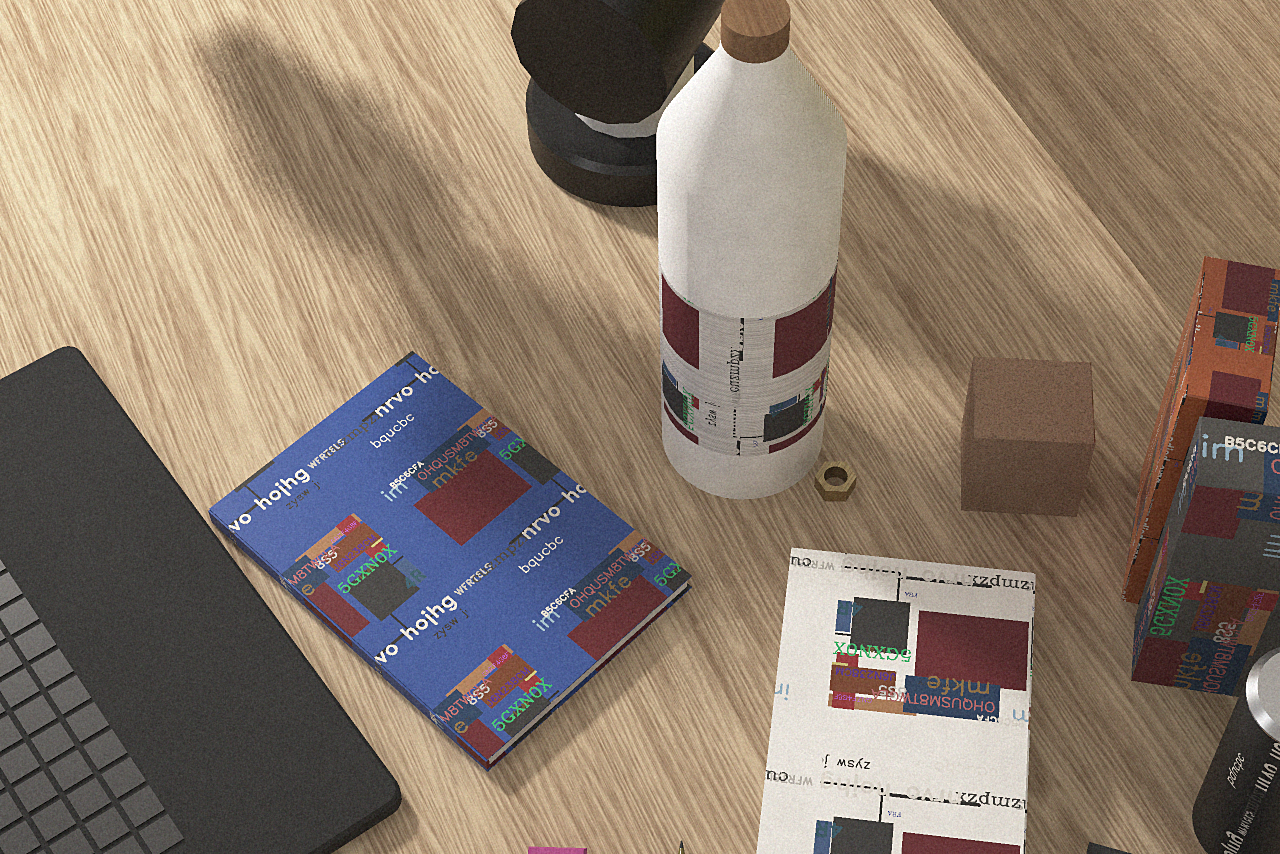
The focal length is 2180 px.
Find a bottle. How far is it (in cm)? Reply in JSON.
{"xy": [748, 259], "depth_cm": 100.4}
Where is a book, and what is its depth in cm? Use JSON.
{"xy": [451, 556], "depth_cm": 113.2}
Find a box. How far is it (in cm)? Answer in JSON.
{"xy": [1026, 436], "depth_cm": 110.1}
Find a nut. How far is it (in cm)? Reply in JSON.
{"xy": [837, 472], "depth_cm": 116.8}
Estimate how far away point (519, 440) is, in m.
1.175
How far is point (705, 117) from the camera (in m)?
0.967
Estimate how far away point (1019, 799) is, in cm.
102.5
